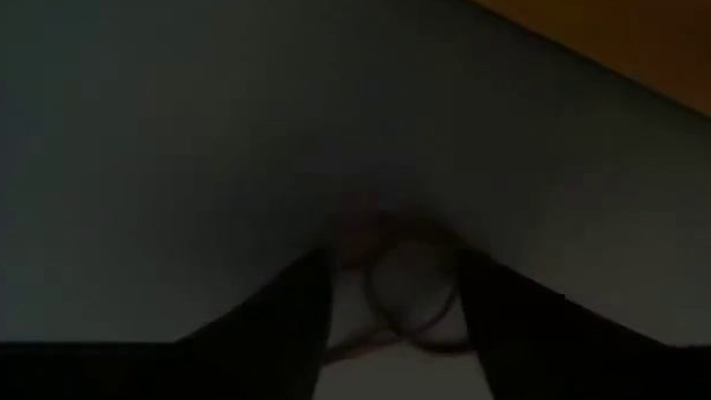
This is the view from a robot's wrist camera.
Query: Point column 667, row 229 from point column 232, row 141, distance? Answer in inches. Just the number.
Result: 4.7
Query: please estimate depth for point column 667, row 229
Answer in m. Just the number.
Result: 0.104
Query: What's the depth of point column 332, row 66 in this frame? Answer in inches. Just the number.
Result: 3.4
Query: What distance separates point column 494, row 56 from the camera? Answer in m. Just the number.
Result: 0.089
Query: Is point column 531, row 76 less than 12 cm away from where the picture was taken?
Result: Yes.
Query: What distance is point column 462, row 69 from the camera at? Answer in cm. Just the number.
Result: 8.9
